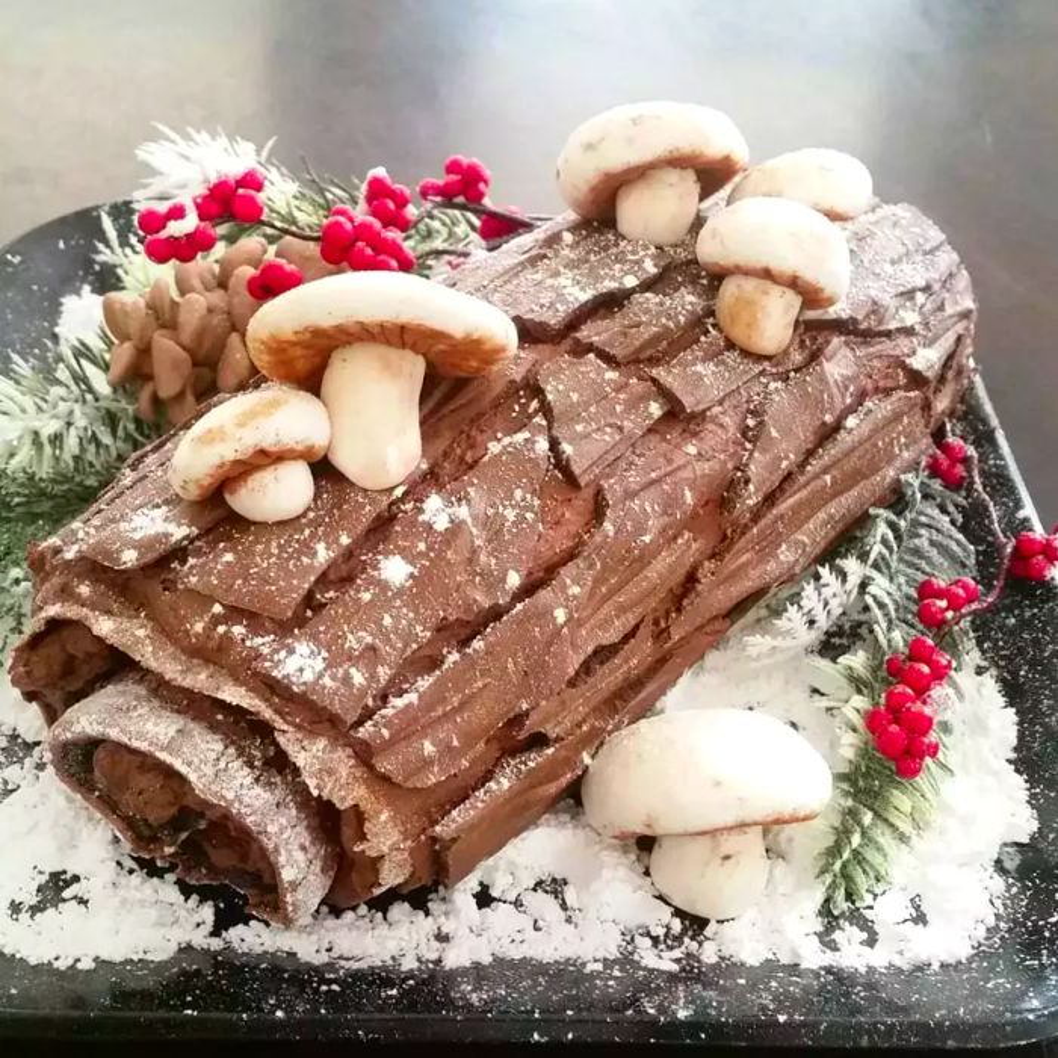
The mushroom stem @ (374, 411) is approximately 2.0 cm in width.
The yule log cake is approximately 12.3 cm in width.
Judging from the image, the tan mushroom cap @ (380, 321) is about 5.9 cm long.
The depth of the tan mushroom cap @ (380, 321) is 42.7 cm.
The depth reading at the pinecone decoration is 53.2 cm.
